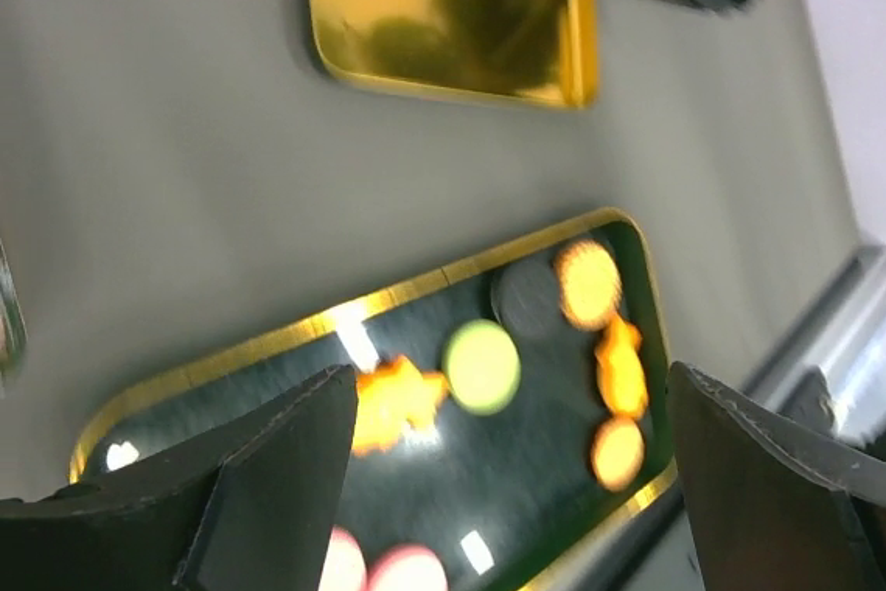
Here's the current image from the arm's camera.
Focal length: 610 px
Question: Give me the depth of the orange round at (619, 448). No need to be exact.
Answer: The z-distance from the camera to the orange round at (619, 448) is 39 centimetres.

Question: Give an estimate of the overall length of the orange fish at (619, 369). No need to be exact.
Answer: The object referred to as the orange fish at (619, 369) is roughly 6 centimetres long.

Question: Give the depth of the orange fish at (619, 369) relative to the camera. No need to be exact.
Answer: In camera coordinates, the orange fish at (619, 369) has a depth of 38 centimetres.

